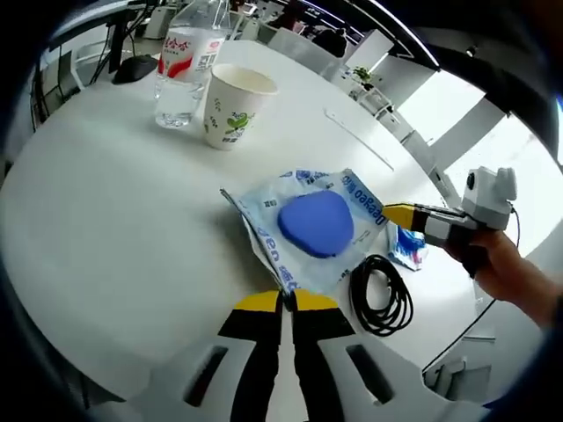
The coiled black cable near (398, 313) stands 17 mm high.
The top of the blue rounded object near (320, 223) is 18 mm above the tabletop.
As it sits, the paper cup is 80 mm tall.
